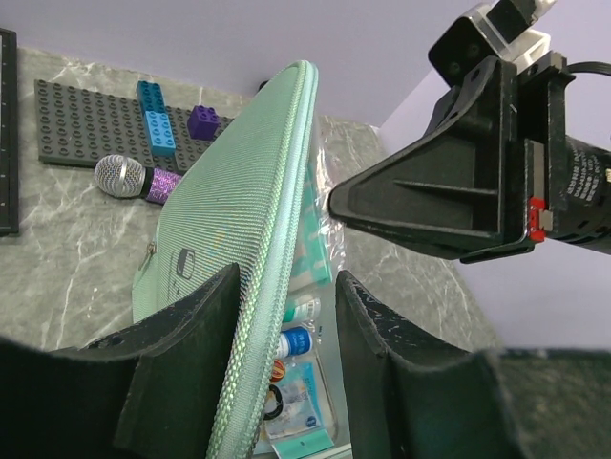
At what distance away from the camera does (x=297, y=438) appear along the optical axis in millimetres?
377

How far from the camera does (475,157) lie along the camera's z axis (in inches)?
7.50

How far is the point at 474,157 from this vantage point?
0.191m

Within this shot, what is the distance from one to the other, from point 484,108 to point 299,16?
0.559 m

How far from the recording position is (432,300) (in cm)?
70.1

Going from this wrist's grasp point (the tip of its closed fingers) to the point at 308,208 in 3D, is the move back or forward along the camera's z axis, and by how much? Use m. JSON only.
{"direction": "forward", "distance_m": 0.027}

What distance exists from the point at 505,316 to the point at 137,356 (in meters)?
0.852

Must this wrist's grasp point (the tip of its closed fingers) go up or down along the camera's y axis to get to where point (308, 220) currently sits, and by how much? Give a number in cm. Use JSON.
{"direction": "up", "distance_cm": 2.3}

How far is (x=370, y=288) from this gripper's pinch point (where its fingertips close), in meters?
0.497

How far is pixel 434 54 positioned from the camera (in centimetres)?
25.3

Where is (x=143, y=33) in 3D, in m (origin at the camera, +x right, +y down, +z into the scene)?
(-0.246, -0.303, 0.567)

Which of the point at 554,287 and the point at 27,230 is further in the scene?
the point at 554,287

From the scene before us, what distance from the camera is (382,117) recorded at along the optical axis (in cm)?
98.2

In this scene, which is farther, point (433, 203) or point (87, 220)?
point (87, 220)

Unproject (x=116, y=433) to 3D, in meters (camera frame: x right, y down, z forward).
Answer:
(-0.030, 0.032, 0.058)

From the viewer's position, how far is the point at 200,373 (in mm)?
94

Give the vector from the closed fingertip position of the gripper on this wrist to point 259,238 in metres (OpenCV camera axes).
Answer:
(-0.011, -0.015, -0.010)

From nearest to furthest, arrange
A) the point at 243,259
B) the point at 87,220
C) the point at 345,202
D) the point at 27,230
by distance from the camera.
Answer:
the point at 243,259, the point at 345,202, the point at 27,230, the point at 87,220

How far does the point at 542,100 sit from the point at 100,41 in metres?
0.603

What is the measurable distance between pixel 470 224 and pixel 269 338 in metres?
0.119

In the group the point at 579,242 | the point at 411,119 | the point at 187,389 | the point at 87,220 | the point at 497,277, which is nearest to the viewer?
the point at 187,389

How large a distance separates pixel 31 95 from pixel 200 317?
537 mm

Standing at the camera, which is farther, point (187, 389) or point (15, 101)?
point (15, 101)

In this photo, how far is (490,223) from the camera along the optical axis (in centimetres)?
17.5

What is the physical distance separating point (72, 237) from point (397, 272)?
518 mm

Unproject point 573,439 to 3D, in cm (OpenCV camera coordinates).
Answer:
(2.1, 1.6, 2.9)

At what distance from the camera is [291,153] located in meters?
0.154
